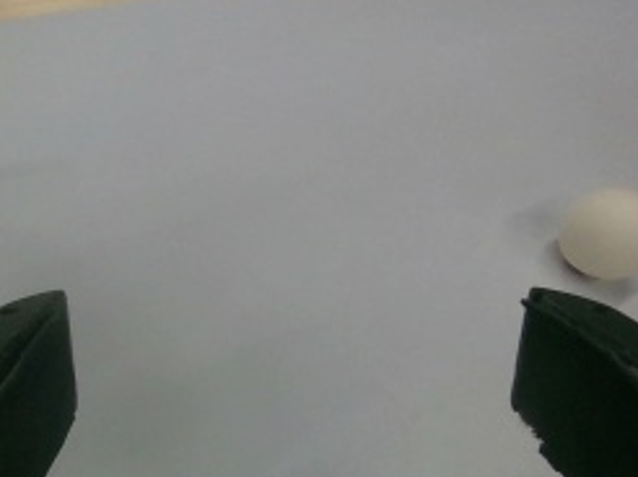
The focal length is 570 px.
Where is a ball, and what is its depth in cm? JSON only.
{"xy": [613, 234], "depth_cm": 23.2}
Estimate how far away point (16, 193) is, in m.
0.248
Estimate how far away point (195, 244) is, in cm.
24.2
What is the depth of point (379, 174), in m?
0.282
